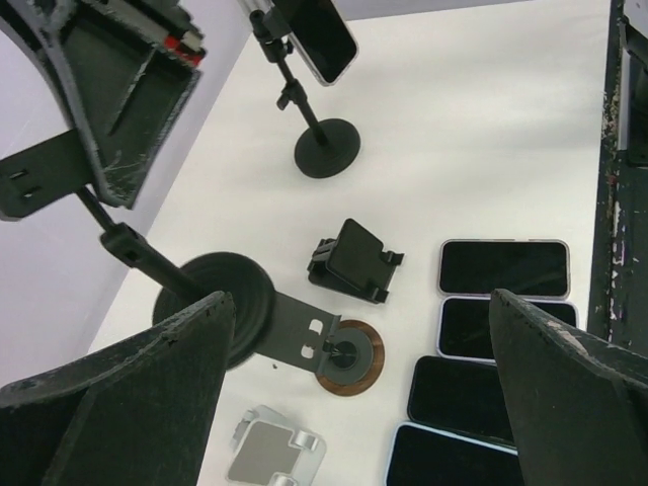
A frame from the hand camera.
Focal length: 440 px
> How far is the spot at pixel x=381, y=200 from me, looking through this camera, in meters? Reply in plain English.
The z-distance from the camera to the spot at pixel x=381, y=200 is 0.630m.
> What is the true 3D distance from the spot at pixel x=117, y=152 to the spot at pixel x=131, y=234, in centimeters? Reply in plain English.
The vector from the spot at pixel x=117, y=152 to the spot at pixel x=131, y=234 has a length of 7.2cm.
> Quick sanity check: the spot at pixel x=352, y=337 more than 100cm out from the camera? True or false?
false
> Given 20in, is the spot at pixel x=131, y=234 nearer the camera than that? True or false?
true
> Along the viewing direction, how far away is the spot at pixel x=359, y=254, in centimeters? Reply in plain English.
The depth of the spot at pixel x=359, y=254 is 52.7cm.
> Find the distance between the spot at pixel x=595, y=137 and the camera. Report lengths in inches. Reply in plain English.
The spot at pixel x=595, y=137 lies at roughly 21.2in from the camera.
